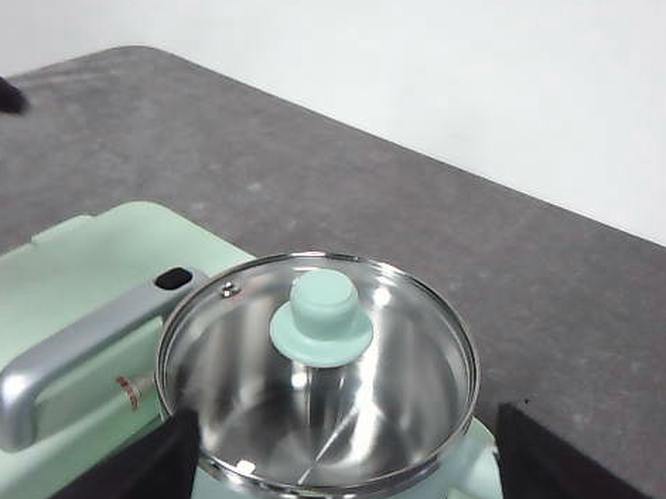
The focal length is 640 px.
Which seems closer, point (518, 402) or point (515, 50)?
point (518, 402)

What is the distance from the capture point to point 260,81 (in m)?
0.925

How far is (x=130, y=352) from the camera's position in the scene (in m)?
0.366

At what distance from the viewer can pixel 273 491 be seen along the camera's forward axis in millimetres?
254

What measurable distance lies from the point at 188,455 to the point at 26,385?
23.2cm

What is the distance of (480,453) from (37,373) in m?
0.217

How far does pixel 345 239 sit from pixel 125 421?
33.2 centimetres

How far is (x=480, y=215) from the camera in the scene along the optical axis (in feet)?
2.283

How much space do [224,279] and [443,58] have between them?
493 mm

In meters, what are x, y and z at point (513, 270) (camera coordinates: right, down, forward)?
(0.176, 0.021, 0.616)

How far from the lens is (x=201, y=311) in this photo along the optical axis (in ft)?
1.110

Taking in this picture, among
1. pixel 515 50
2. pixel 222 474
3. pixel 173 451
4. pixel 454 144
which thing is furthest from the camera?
pixel 454 144

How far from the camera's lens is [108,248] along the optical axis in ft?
1.505

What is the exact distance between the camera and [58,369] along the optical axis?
1.044 feet

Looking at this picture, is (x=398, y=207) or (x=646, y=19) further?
(x=398, y=207)

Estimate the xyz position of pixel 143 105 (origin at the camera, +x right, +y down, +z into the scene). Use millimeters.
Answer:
(-250, -190, 859)

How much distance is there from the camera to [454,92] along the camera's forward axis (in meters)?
0.747
